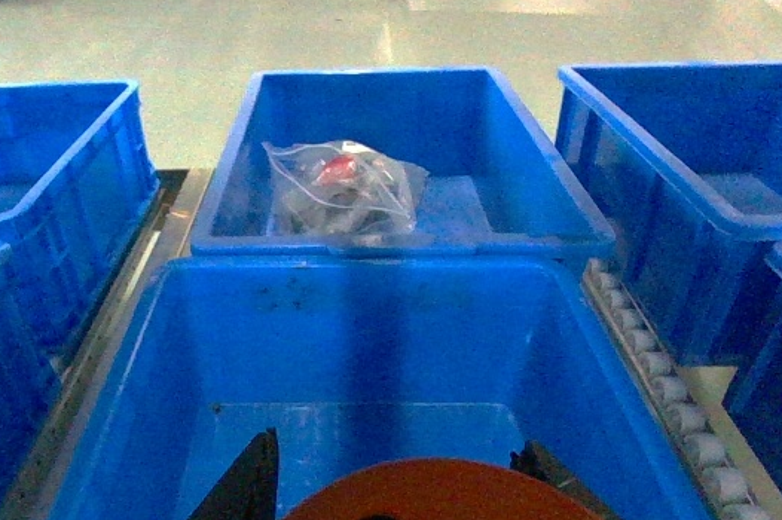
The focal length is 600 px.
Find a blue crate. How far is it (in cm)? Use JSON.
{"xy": [504, 195], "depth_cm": 74.4}
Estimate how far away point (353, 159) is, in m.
0.762
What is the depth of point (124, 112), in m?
0.805
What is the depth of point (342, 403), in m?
0.553
